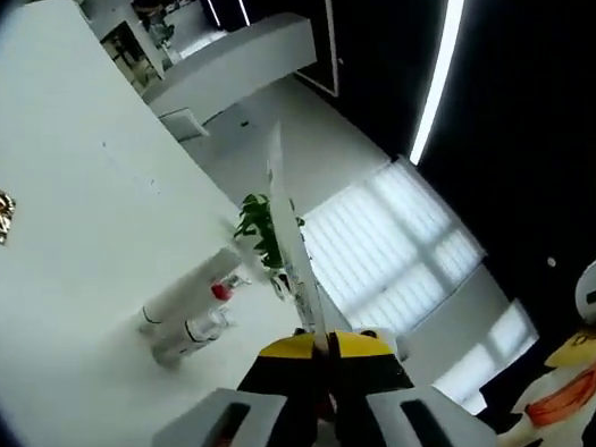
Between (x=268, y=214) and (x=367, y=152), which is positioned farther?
(x=367, y=152)

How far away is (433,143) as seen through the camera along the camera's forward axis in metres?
2.42

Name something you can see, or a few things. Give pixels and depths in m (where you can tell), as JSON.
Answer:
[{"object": "white tabletop", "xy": [55, 178]}, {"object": "red-capped bottle", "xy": [193, 335], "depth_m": 0.246}, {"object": "white tube", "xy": [190, 287], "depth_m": 0.253}]

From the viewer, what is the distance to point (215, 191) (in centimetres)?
136.3

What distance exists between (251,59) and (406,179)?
2471mm

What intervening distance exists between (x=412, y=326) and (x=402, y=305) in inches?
10.24

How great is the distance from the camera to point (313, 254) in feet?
8.58

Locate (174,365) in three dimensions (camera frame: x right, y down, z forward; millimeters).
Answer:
(-187, 206, 272)

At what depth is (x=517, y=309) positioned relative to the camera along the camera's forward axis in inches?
72.25

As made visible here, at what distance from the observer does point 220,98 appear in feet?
8.81

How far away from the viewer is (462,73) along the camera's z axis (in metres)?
1.48

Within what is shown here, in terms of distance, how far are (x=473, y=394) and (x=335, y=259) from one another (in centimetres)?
239.0

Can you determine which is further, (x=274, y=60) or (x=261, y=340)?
(x=274, y=60)

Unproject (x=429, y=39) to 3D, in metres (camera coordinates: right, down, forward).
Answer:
(1.218, -1.808, 1.540)

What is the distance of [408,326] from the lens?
2172mm

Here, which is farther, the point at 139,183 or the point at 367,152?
the point at 367,152

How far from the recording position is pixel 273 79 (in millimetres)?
2847

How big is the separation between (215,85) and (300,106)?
4.572 feet
